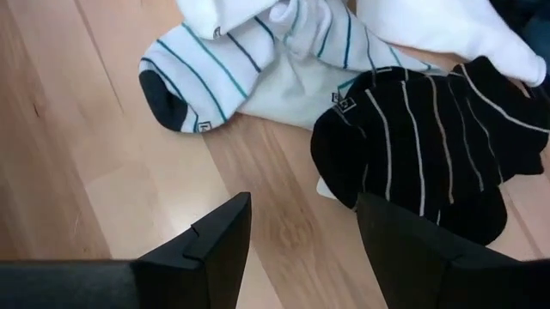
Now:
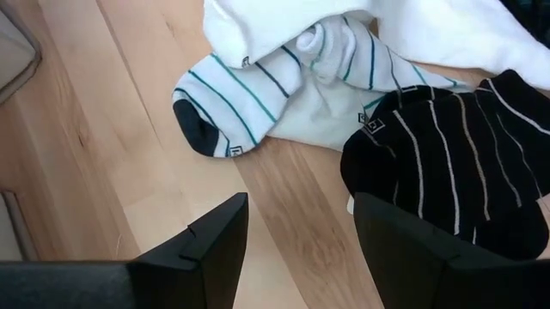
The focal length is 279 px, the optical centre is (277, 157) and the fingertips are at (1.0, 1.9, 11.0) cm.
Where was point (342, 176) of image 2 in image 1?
[312, 157]
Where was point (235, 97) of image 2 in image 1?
[206, 70]
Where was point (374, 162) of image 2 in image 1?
[344, 143]
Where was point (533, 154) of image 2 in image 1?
[498, 140]
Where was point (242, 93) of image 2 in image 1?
[213, 66]
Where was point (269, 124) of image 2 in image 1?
[240, 99]
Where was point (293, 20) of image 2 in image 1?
out of view
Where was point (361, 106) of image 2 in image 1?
[335, 85]
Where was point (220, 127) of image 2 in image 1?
[188, 101]
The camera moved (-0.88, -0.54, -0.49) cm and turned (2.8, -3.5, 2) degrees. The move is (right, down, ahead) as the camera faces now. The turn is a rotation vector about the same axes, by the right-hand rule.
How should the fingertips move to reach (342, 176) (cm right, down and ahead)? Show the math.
Match in image 1: (312, 157)
Lens distortion: small
With the camera's turn undone = (312, 157) rotated by (-2.8, 3.5, -2) degrees = (330, 169)
Disparity in x = 330 − 342 = -12 px
Pixels from centre = 330 − 277 = 53 px
Depth = (focal length × move right − pixels from centre × move ahead) ÷ disparity = (279 × (-0.88) − 53 × (-0.49)) ÷ (-12) = (-245.52 − (-25.97)) ÷ (-12) = -219.55 ÷ (-12) = 18.3 cm
Right of the camera = (x − centre x) × depth ÷ focal length = (342 − 277) × 18.3 ÷ 279 = 4.3 cm
Down from the camera = (y − centre y) × depth ÷ focal length = (176 − 157) × 18.3 ÷ 279 = 1.2 cm
From the fingertips = (right, down, depth) − fingertips = (4.3, 1.2, 18.3) − (1.0, 1.9, 11.0) = (3.3, -0.7, 7.3) cm
If I closed now, would that point be between the fingertips? no
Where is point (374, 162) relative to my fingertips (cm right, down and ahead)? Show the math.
Match in image 1: (344, 143)
Lens distortion: small
With the camera's turn undone = (344, 143) rotated by (-2.8, 3.5, -2) degrees = (362, 154)
Disparity in x = 362 − 374 = -12 px
Pixels from centre = 362 − 277 = 85 px
Depth = (focal length × move right − pixels from centre × move ahead) ÷ disparity = (279 × (-0.88) − 85 × (-0.49)) ÷ (-12) = (-245.52 − (-41.65)) ÷ (-12) = -203.87 ÷ (-12) = 17.0 cm
Right of the camera = (x − centre x) × depth ÷ focal length = (374 − 277) × 17.0 ÷ 279 = 5.9 cm
Down from the camera = (y − centre y) × depth ÷ focal length = (162 − 157) × 17.0 ÷ 279 = 0.3 cm
From the fingertips = (right, down, depth) − fingertips = (5.9, 0.3, 17.0) − (1.0, 1.9, 11.0) = (4.9, -1.6, 6.0) cm
If I closed now, would that point be between the fingertips? no
